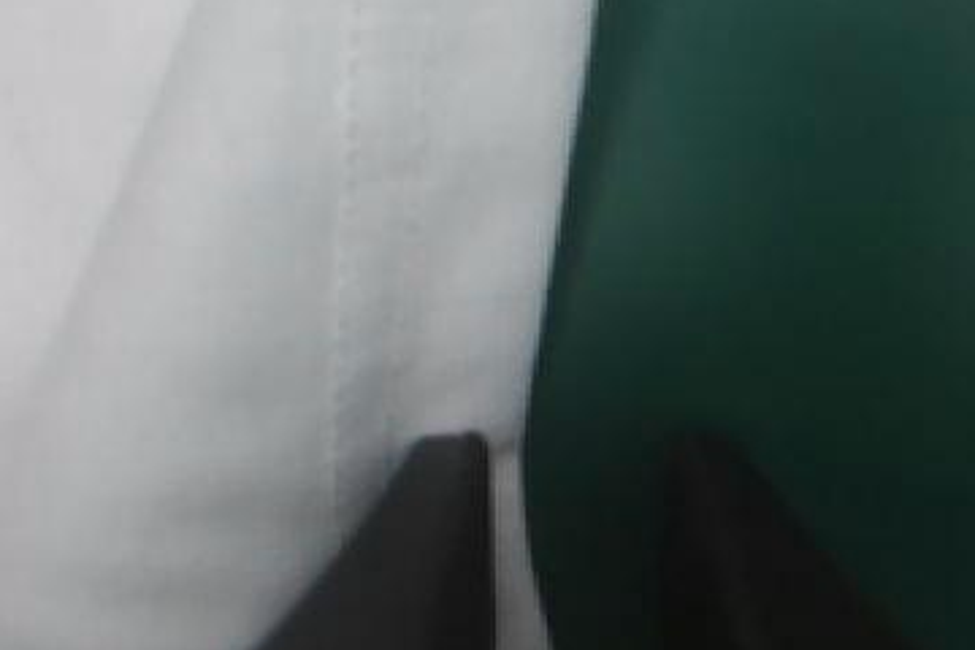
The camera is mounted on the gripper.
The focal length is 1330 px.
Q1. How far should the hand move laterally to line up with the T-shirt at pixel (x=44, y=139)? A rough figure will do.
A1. 50 mm to the left

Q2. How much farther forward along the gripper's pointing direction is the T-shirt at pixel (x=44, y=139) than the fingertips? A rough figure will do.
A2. 19 mm

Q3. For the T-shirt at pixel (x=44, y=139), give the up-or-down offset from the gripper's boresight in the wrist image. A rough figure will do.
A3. 32 mm up

